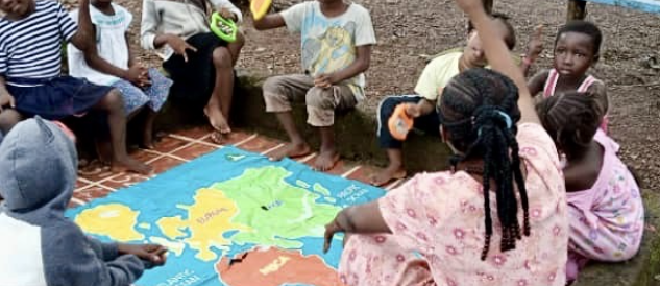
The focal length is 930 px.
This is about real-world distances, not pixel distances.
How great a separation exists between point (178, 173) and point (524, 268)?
268 centimetres

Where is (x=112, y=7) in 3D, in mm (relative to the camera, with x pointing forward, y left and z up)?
(5108, 1208, 748)

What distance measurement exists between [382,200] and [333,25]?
242 centimetres

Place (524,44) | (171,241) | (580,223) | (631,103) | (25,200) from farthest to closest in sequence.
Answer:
(524,44), (631,103), (171,241), (580,223), (25,200)

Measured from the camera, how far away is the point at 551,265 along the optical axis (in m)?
2.61

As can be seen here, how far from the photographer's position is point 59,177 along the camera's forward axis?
2526 mm

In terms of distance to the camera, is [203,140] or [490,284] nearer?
[490,284]

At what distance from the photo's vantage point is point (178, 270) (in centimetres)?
389

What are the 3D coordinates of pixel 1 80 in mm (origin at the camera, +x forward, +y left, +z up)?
(4724, 1700, 323)

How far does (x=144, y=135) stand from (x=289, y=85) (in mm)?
893

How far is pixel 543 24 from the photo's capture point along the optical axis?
7834 mm

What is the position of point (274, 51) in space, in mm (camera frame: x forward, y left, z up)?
(7154, 428, 701)

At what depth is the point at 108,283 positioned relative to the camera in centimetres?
264

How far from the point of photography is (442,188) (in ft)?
8.36

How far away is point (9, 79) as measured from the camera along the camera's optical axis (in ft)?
15.6

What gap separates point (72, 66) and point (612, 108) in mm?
3417

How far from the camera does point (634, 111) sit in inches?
239

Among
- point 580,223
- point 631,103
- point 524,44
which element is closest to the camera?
point 580,223

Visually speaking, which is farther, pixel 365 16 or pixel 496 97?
pixel 365 16

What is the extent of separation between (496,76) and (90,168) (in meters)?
2.98

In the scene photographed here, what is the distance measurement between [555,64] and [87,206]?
231 centimetres

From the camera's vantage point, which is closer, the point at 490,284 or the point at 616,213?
the point at 490,284

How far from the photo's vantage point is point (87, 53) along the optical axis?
492 cm
